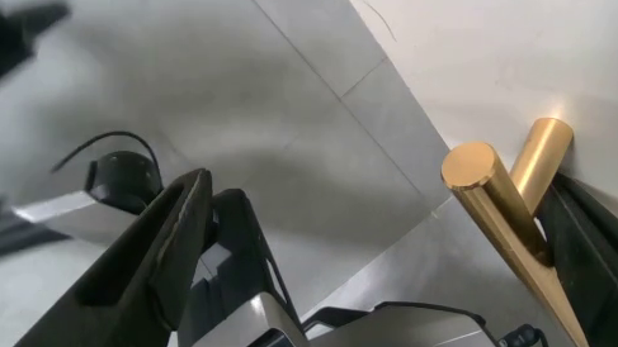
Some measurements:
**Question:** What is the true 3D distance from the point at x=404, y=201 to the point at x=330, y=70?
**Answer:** 33.9 centimetres

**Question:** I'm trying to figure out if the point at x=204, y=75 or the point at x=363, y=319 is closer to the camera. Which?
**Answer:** the point at x=204, y=75

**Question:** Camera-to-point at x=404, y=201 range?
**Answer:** 82.9 centimetres

